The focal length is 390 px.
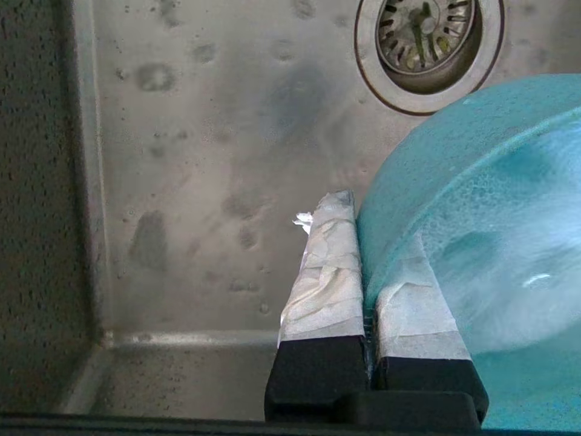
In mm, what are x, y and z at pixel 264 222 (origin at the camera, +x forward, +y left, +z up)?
(322, 21, -4)

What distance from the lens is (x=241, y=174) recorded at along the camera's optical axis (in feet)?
1.001

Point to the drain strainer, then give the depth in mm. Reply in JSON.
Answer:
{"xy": [422, 37], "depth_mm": 292}

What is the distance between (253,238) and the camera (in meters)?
0.325

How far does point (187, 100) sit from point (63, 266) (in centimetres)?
13.6

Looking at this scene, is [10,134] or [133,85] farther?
[133,85]

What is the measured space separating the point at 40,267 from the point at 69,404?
0.109m

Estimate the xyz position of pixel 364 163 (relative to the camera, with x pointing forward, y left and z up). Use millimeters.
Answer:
(319, -60, 45)

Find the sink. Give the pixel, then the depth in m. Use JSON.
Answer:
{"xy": [202, 182], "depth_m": 0.302}

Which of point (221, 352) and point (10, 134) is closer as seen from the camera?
point (10, 134)

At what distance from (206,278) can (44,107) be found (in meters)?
0.166

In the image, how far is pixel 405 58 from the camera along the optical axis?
296 millimetres

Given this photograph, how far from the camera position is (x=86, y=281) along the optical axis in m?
0.298

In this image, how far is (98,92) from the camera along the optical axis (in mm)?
269

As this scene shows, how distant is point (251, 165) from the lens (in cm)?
30.4

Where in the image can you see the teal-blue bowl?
(535, 241)

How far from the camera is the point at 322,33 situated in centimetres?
27.9

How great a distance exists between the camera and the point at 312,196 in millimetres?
320

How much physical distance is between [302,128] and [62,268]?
0.622 feet

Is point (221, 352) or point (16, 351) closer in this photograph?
point (16, 351)
